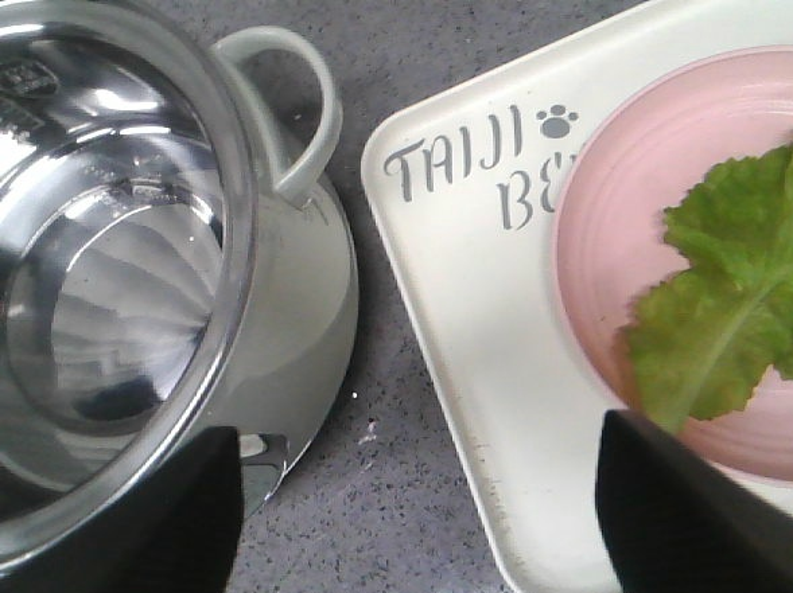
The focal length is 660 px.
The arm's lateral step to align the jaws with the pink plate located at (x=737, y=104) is 6 in to the right.
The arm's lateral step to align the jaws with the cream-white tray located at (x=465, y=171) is 1 in to the right.
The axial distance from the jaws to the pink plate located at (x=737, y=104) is 9 in.
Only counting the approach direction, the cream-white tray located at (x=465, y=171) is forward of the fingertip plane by 10 in.
